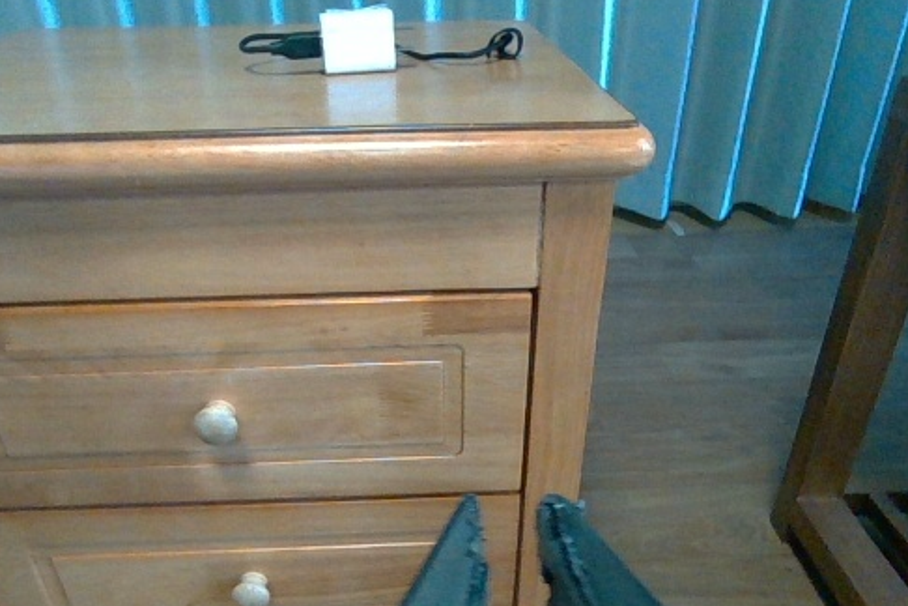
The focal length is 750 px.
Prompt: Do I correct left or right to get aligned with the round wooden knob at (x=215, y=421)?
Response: Left.

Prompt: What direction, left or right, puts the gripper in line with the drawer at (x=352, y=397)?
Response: Left.

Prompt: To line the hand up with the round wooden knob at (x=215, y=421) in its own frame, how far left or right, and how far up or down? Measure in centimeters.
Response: 13 cm to the left, 18 cm down.

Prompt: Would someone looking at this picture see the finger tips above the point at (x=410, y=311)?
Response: No.

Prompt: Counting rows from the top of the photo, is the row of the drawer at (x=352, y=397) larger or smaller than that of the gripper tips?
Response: Smaller.

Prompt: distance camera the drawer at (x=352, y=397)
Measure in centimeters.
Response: About 44 cm.

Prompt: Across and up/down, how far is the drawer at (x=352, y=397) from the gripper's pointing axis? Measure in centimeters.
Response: 6 cm to the left, 18 cm down.

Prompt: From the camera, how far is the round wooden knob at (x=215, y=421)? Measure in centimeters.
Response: About 43 cm.

